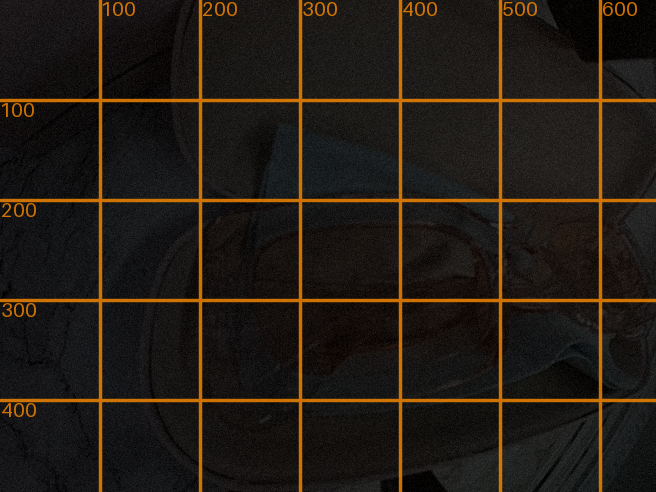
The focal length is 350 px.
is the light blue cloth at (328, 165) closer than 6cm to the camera no
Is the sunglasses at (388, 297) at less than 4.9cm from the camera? no
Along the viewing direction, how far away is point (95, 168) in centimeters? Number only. 7.7
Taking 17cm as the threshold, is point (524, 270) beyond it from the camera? no
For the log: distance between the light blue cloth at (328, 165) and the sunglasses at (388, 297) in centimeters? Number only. 3.2
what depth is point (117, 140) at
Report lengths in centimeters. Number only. 7.8
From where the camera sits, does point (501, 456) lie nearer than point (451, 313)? no
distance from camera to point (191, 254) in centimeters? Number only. 7.3
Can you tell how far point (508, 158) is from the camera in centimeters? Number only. 8.9
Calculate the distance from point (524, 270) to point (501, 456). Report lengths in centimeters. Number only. 9.9
